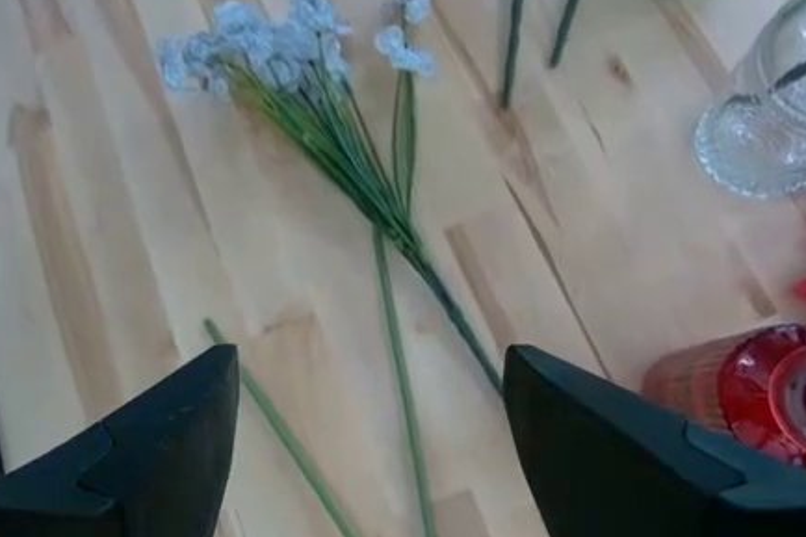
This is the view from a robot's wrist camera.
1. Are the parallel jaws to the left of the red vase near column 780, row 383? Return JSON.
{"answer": true}
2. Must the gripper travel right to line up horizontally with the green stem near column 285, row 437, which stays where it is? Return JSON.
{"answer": false}
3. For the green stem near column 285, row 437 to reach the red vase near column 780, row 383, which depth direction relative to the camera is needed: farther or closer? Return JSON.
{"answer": "closer"}
